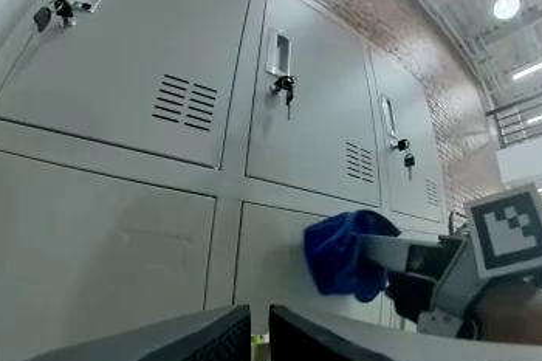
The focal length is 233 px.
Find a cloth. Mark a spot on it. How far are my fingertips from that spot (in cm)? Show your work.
Where the fingertips would meet: at (279, 293), depth ≈ 11.0 cm
Cloth: at (347, 250), depth ≈ 23.9 cm
Forward = object depth - fingertip depth = 23.9 - 11.0 = 12.9 cm
Right of the fingertips ≈ 8.2 cm
Down from the fingertips ≈ 1.5 cm
Distance = √(forward² + right² + down²) = √(12.9² + 8.2² + 1.5²) = 15.4 cm
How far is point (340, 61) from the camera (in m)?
0.421
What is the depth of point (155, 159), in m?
0.226
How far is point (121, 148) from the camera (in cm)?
21.1
